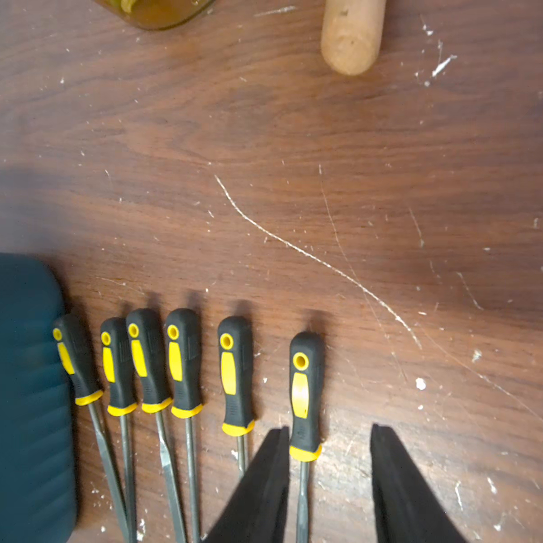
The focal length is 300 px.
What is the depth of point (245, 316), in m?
0.18
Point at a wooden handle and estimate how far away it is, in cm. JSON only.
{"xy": [353, 17], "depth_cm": 11.7}
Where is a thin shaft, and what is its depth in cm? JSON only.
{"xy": [111, 473], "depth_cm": 22.4}
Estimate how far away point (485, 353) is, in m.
0.14
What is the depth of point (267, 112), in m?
0.17
